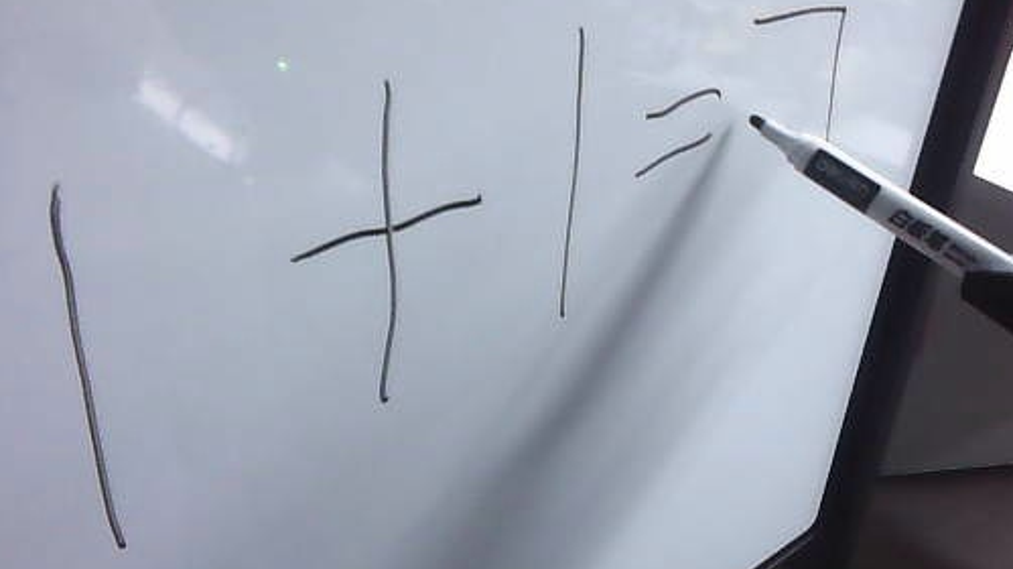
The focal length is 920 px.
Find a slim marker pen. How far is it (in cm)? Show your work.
Position in the image: (920, 226)
Edge pixels: (752, 123), (993, 270)
Size in pixels = √((993 − 752)² + (270 − 123)²) = 282 px
True size ≈ 11.0 cm
Distance = focal length × true size / size in pixels = 920 × 11.0 / 282 = 35.9 cm
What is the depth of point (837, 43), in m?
0.39
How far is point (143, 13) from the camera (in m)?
0.20
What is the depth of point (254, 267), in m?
0.25
